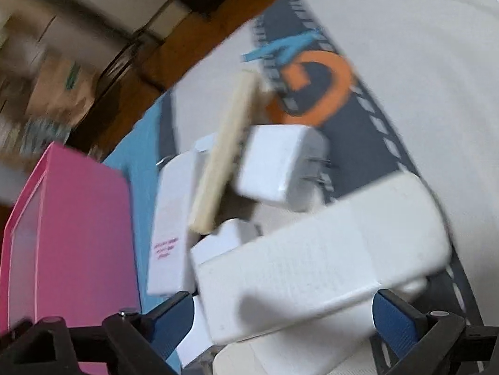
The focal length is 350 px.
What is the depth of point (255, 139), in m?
0.227
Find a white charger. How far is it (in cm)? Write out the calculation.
Pixel: (282, 160)
Edges: (268, 203), (296, 124)
Size in the image = √((296 - 268)² + (203 - 124)²) = 84 px
True size ≈ 5.2 cm
Distance = focal length × true size / size in the image = 350 × 5.2 / 84 = 21.7 cm
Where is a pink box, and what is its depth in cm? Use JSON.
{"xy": [67, 249], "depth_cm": 26.0}
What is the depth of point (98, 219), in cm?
30.4
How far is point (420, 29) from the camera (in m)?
0.197
